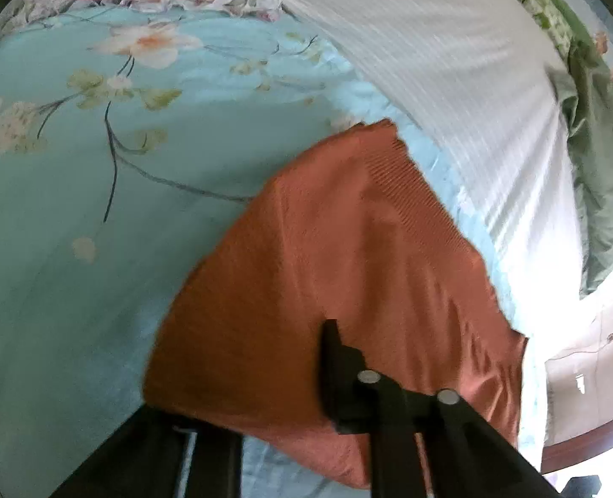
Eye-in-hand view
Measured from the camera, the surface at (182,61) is 16 cm away.
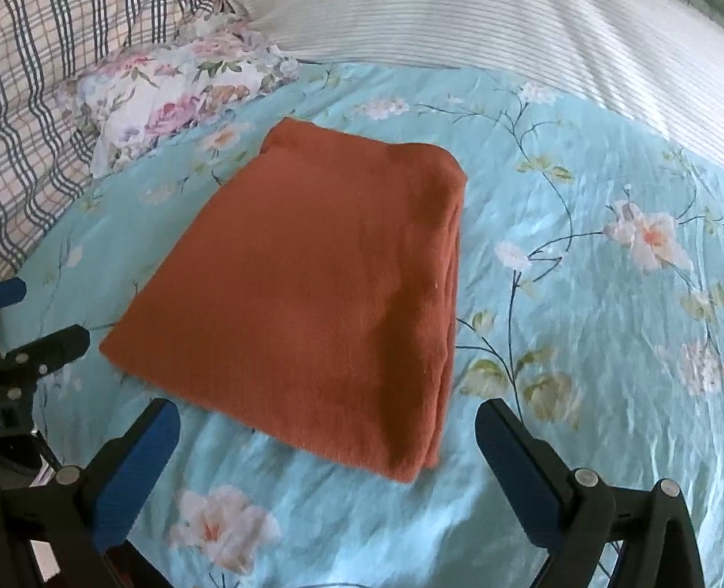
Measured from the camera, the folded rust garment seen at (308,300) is 21 cm away.
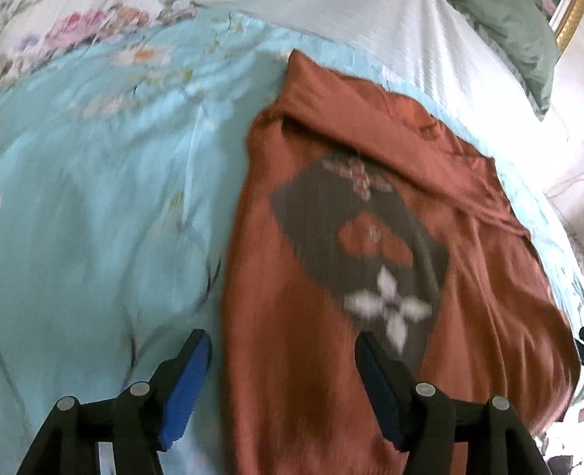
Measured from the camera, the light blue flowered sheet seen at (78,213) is 13 cm away.
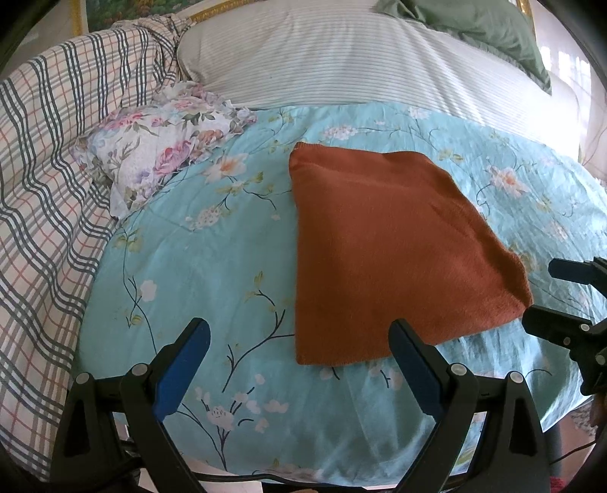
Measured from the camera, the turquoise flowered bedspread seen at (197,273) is 26 cm away.
